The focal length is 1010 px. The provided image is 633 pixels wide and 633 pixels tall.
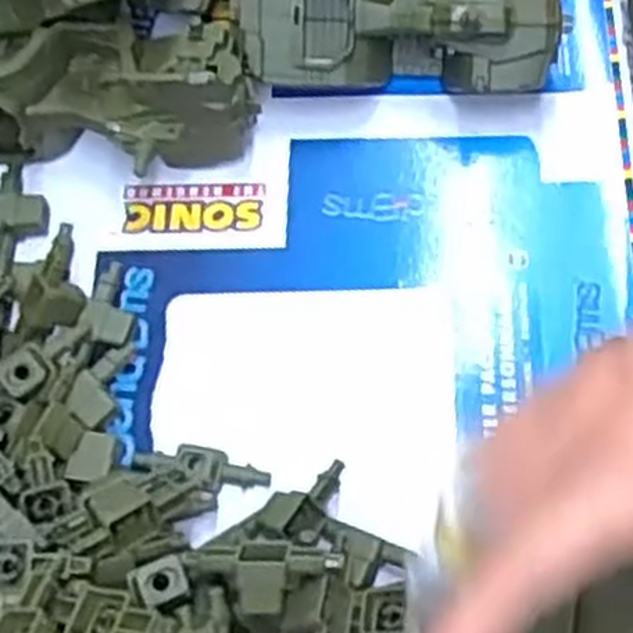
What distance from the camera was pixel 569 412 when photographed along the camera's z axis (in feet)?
0.834

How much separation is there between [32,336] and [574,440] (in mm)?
360

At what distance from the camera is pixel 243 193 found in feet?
1.911

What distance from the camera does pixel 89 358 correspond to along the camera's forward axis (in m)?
0.542

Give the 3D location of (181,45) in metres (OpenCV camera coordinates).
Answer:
(-0.071, -0.146, 0.544)

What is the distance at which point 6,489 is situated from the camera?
49.4cm

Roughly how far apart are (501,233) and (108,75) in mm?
230

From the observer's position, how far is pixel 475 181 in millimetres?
573

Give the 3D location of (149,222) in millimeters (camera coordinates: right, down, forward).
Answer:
(-91, -54, 582)

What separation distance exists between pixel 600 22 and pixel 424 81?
11.7 cm

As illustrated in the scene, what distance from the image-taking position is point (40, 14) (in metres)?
0.564

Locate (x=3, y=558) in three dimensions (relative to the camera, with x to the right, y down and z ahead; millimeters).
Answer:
(-128, 99, 463)

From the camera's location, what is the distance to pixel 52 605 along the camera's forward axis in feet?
1.428

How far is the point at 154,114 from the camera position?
1.767 ft

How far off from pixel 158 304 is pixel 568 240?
226mm

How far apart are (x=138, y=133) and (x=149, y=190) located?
2.00 inches

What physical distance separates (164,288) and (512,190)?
200 millimetres

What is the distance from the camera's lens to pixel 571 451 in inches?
9.58
